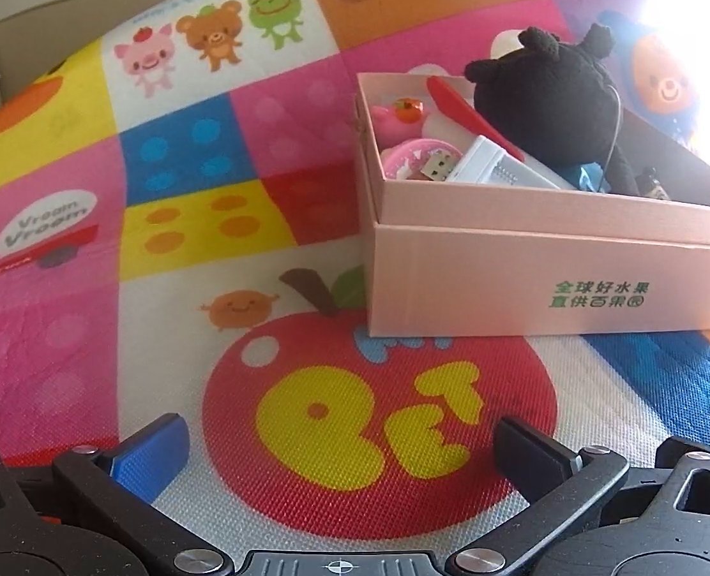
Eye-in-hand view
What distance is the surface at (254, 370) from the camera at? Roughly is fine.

The camera is separated from the surface at (254, 370) by 18 centimetres.

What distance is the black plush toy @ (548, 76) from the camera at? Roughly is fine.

The camera is separated from the black plush toy @ (548, 76) by 21 centimetres.

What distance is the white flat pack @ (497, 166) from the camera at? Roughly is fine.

The camera is separated from the white flat pack @ (497, 166) by 21 centimetres.

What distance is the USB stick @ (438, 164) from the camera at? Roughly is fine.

The camera is separated from the USB stick @ (438, 164) by 22 centimetres.

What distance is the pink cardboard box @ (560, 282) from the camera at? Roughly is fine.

The camera is separated from the pink cardboard box @ (560, 282) by 18 centimetres.

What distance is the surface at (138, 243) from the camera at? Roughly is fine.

The camera is separated from the surface at (138, 243) by 26 centimetres.

